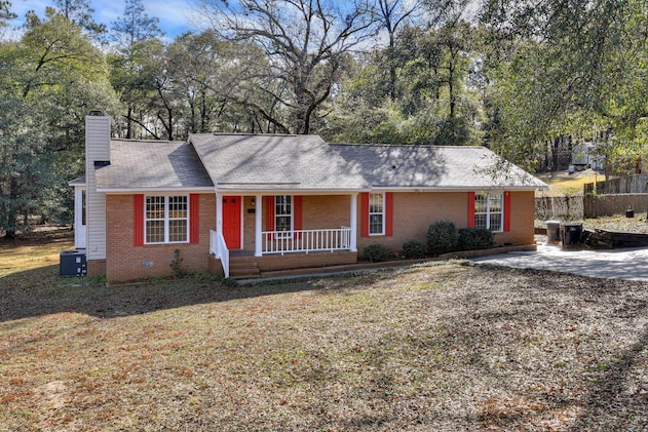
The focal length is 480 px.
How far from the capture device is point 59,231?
105 ft

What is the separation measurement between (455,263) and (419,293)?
4717 mm

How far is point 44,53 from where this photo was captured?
30740mm

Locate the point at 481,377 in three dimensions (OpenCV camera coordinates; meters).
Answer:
(1.93, 1.98, 5.87)

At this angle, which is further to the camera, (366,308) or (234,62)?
(234,62)

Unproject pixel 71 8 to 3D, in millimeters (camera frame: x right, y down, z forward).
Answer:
(-18284, -15018, 34716)

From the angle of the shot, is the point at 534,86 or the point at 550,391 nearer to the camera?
the point at 550,391

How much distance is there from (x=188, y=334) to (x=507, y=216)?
14.4 meters

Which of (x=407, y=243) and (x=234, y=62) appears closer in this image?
(x=407, y=243)

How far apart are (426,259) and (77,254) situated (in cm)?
1162

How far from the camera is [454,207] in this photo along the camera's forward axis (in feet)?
59.4

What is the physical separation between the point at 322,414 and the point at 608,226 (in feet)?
69.4

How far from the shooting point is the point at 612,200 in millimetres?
26133

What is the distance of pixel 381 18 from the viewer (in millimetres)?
30305

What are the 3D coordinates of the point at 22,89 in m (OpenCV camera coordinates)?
(-18.44, -7.72, 29.31)

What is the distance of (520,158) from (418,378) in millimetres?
7374

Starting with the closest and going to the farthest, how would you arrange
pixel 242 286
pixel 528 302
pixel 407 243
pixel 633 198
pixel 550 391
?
1. pixel 550 391
2. pixel 528 302
3. pixel 242 286
4. pixel 407 243
5. pixel 633 198

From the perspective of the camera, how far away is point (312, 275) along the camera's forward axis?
14.8 metres

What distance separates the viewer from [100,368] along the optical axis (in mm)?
6918

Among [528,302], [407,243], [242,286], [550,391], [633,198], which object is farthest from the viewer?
[633,198]

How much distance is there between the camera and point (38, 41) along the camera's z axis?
30.1m

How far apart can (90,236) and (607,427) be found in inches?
585

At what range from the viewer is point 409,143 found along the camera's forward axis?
2668 cm
